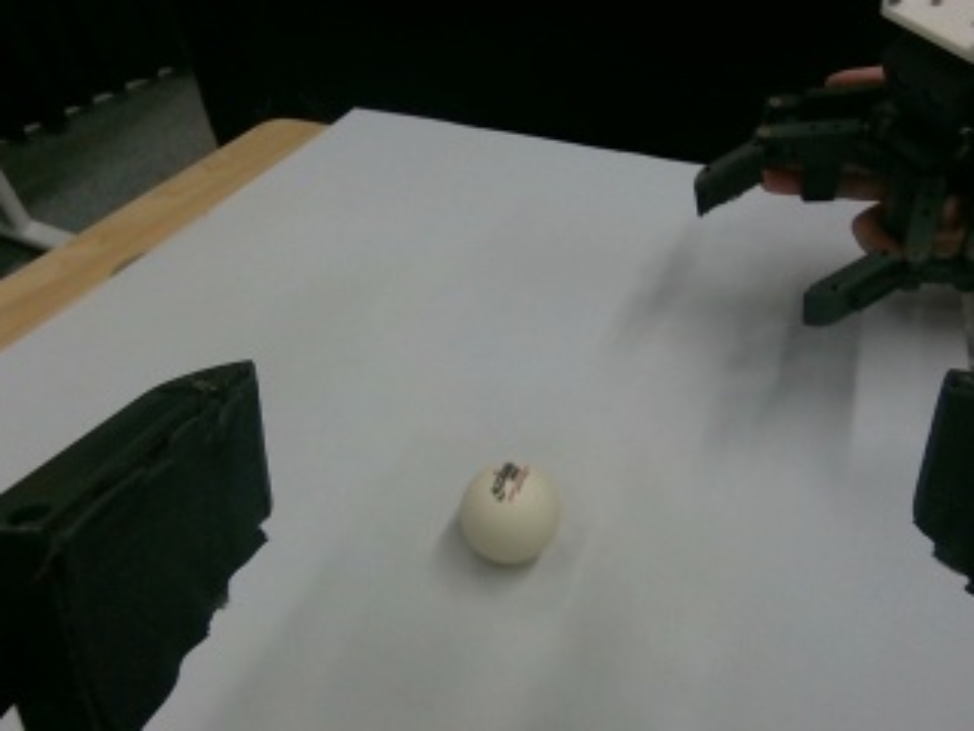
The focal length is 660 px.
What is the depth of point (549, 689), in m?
0.23
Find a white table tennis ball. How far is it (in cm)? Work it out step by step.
Pixel: (509, 510)
Edge pixels: (458, 513), (558, 513)
Apparent size = 558 - 458 = 100 px
Real size ≈ 3.9 cm
Distance = focal length × real size / apparent size = 660 × 3.9 / 100 = 25.7 cm
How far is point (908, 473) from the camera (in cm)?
30.7
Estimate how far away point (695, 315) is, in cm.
39.1
